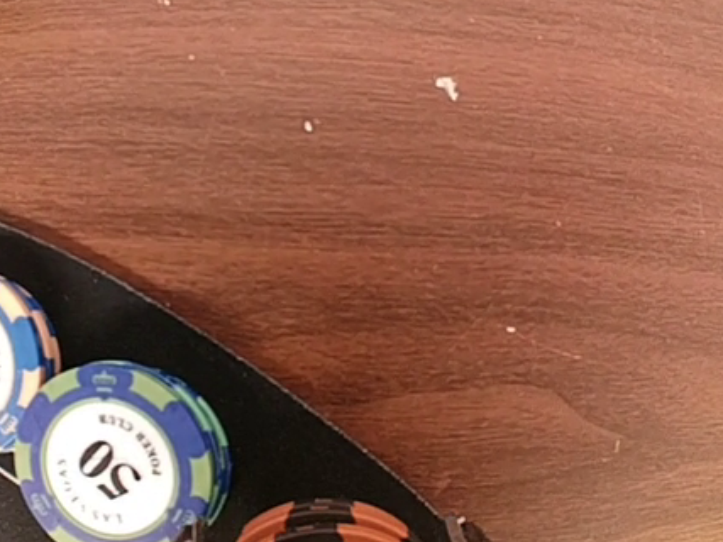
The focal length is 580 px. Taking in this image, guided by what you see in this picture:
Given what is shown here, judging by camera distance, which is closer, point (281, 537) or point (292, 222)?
point (281, 537)

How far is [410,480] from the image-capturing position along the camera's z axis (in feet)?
0.37

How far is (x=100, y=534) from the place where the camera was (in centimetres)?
9.2

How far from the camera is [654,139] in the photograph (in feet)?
0.41

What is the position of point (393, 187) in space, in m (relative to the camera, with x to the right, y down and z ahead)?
(0.007, -0.017, 0.119)

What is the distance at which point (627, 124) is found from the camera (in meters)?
0.12

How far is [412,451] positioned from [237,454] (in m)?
0.04

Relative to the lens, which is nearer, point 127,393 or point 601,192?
point 127,393

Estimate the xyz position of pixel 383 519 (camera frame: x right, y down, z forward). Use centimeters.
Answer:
(0.4, 4.1, 8.9)

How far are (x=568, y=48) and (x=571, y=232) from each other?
45 mm

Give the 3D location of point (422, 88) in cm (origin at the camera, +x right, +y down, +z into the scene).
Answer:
(1.4, -4.0, 12.2)

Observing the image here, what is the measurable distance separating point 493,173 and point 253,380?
6.6 centimetres

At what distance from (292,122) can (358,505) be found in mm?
78

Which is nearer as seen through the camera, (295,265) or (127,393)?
(127,393)

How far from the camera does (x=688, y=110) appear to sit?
0.416ft

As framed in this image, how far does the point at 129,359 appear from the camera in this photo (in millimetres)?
109

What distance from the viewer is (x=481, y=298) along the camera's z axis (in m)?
0.12

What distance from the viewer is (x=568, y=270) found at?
0.12m

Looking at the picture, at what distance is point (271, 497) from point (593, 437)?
70 mm

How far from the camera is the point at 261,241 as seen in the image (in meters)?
0.12
